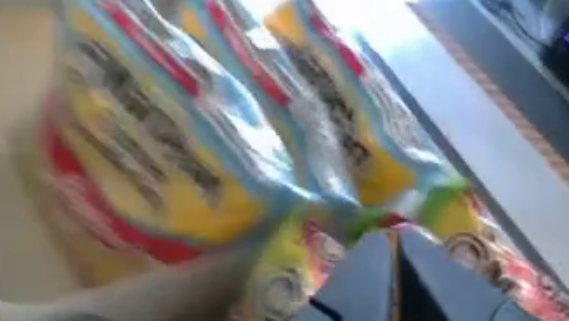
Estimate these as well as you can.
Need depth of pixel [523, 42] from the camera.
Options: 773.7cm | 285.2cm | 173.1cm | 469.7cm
285.2cm
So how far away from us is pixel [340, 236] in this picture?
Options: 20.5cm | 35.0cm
20.5cm
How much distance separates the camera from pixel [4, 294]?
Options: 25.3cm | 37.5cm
25.3cm
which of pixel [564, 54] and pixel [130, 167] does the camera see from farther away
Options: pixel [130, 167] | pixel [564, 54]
pixel [564, 54]
